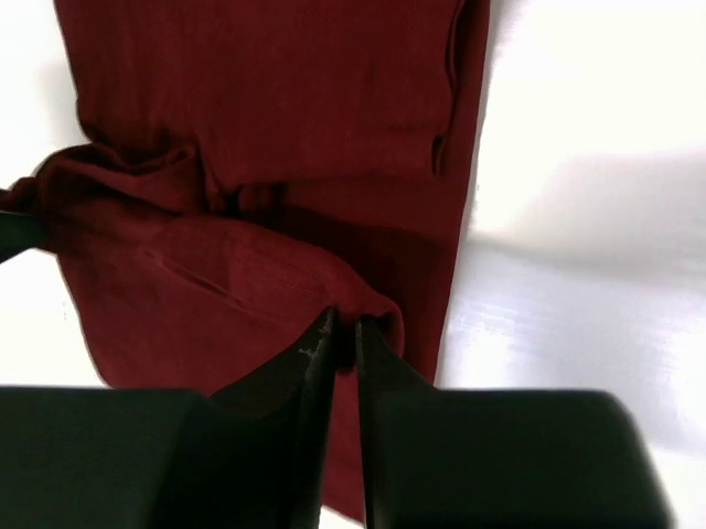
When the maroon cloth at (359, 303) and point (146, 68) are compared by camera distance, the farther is point (146, 68).
